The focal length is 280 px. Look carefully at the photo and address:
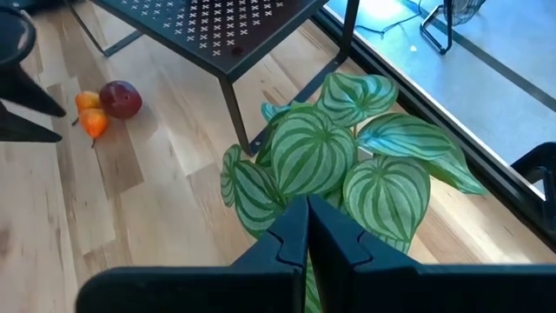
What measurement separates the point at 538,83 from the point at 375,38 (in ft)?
2.867

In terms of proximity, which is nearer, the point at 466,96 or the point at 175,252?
the point at 175,252

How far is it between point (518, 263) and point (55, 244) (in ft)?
1.533

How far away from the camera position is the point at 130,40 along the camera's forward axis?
0.458m

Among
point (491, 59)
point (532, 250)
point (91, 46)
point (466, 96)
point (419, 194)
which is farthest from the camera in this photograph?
point (491, 59)

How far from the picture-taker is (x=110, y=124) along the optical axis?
1.217 ft

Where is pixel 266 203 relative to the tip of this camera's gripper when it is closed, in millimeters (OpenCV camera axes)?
(-24, 18, 110)

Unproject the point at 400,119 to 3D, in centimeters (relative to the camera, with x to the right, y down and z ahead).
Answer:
(7.9, -2.5, 19.3)

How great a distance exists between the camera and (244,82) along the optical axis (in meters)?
0.399

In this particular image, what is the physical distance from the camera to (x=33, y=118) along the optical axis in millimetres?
384

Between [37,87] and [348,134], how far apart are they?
1.032 feet

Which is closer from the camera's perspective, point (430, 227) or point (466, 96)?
point (430, 227)

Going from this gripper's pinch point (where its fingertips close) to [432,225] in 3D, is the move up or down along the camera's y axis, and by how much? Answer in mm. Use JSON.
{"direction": "down", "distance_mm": 51}

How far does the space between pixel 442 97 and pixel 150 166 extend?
150.9 cm

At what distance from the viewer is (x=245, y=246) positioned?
0.283m

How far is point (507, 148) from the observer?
1.279 m

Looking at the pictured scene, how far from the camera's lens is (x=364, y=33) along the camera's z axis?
1.739 meters

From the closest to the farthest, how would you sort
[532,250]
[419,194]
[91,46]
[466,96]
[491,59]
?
[419,194]
[532,250]
[91,46]
[466,96]
[491,59]

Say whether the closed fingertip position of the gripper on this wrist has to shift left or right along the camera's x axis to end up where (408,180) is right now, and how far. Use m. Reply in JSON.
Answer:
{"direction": "right", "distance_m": 0.068}

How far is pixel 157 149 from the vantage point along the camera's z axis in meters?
0.347

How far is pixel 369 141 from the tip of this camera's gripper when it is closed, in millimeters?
88

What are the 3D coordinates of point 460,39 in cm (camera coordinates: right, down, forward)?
(104.9, -69.5, 166.1)

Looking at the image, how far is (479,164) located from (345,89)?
19.7cm

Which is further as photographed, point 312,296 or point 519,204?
point 519,204

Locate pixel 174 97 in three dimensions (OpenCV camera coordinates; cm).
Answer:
(-15.2, -8.2, 39.0)

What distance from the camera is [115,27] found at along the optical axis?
481 mm

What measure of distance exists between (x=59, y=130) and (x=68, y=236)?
155 mm
